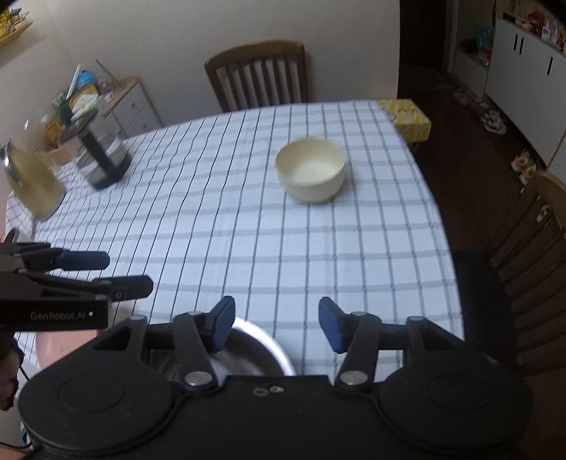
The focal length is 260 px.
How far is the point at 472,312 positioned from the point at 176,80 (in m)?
1.566

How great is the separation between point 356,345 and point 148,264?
0.425 metres

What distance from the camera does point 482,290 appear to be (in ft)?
1.901

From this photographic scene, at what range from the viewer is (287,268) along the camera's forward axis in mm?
370

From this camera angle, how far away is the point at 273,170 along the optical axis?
0.482 meters

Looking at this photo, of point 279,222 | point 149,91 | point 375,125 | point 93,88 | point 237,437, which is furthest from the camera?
point 149,91

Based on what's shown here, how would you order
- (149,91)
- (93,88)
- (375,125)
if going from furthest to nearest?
(149,91) > (93,88) > (375,125)

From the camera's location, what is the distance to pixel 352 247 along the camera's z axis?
36.9 centimetres

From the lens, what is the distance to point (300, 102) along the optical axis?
1.190 meters

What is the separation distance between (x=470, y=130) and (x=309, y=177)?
6.573 ft

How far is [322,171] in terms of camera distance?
0.448 m

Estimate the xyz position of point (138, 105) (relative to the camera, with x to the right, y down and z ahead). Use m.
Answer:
(-0.722, -0.699, 1.095)

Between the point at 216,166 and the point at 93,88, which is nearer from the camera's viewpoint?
the point at 216,166

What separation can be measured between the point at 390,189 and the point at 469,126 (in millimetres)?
2002

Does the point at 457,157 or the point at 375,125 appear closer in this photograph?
the point at 375,125

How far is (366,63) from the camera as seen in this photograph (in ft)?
3.290

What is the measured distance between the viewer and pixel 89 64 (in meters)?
0.902

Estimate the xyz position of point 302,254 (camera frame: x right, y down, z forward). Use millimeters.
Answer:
(35, 20, 377)

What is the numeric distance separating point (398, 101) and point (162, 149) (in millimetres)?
1182

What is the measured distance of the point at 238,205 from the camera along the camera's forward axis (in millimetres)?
450

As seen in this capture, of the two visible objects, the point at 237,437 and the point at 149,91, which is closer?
the point at 237,437

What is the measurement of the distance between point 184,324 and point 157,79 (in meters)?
1.453

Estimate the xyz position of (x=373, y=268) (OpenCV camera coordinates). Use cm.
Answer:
(13.2, 3.7, 34.6)
